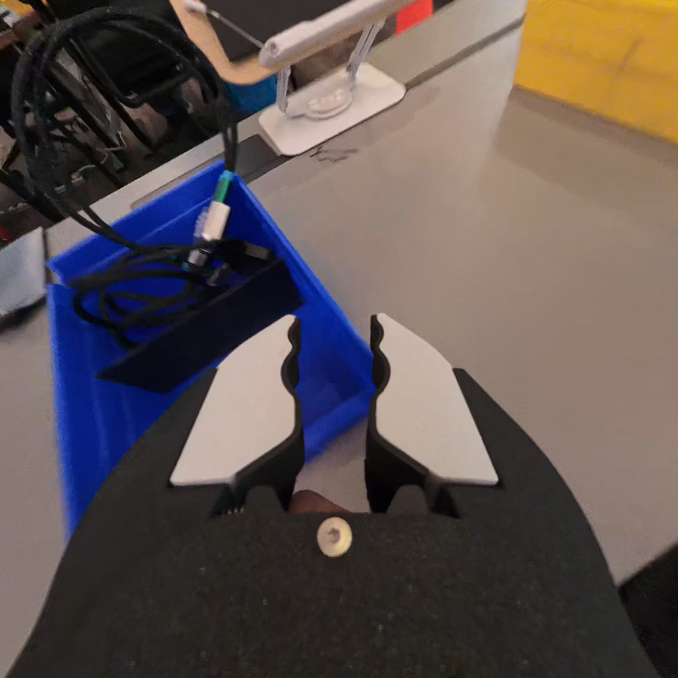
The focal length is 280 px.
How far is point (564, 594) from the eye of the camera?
4.6 cm

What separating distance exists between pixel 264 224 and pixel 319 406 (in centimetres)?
18.3

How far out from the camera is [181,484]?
6.1 cm

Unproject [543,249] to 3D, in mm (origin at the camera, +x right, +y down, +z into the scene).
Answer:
(212, -92, 295)

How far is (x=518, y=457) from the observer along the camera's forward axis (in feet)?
0.22

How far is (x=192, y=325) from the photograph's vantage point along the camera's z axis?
259 mm

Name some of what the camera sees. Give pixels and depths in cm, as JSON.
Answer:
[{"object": "blue bin", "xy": [322, 348], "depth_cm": 29.8}, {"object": "green-collared plug", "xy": [224, 187], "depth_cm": 27.6}, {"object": "black divider", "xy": [205, 330], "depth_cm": 27.1}, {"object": "small silver switch", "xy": [214, 222], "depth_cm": 24.8}]

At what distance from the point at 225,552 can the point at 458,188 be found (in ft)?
1.36

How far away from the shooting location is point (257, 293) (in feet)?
0.89

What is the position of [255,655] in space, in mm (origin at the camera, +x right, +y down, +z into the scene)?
(-11, 42, 37)

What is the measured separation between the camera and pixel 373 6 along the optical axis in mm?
330

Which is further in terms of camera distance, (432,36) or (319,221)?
(432,36)

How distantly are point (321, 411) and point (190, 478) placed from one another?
21.3 cm

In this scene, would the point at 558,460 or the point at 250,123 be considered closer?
the point at 558,460

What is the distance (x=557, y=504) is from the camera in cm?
5.7

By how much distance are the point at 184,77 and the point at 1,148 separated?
2483mm

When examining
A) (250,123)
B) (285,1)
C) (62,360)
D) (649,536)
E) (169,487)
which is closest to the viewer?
(169,487)

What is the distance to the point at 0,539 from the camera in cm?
28.6
